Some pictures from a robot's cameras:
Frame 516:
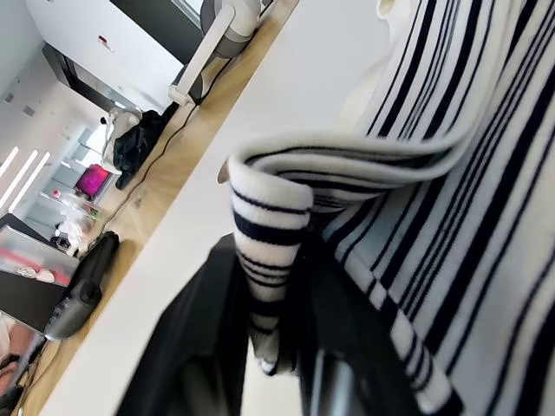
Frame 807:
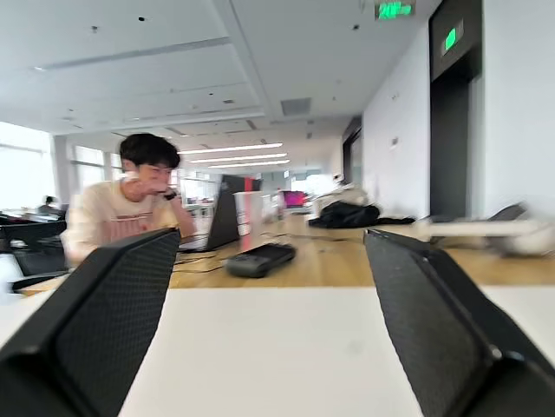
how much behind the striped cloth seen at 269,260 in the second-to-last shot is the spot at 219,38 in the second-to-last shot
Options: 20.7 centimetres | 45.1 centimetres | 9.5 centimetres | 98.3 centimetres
45.1 centimetres
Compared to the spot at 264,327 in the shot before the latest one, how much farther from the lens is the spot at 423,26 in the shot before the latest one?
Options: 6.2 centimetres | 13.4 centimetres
6.2 centimetres
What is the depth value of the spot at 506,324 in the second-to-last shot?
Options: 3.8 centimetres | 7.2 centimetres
7.2 centimetres
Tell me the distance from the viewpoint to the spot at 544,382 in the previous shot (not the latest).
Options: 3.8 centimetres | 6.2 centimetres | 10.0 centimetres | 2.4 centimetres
6.2 centimetres
